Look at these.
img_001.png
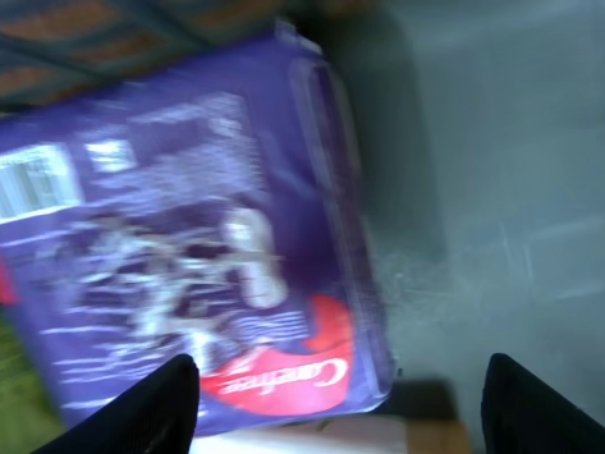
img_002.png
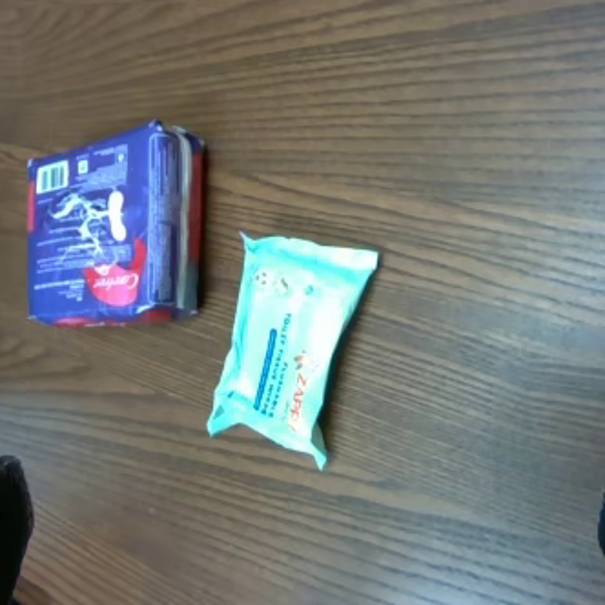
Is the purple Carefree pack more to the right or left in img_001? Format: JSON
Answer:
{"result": "left"}
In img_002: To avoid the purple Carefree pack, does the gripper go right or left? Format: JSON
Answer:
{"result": "right"}
